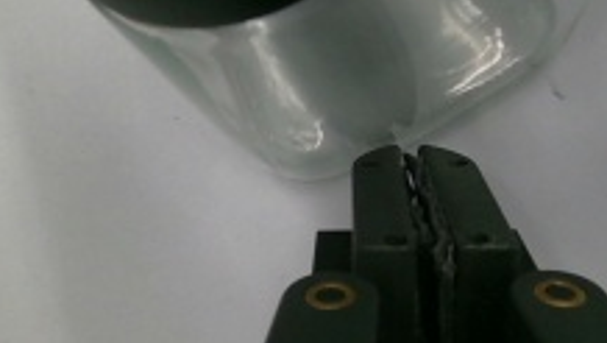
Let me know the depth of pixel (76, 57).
0.136 meters

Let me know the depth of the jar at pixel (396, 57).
0.108 meters

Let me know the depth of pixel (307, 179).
0.118 meters

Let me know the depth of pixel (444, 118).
0.117 meters

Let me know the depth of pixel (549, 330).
0.060 meters

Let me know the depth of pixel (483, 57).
0.118 meters

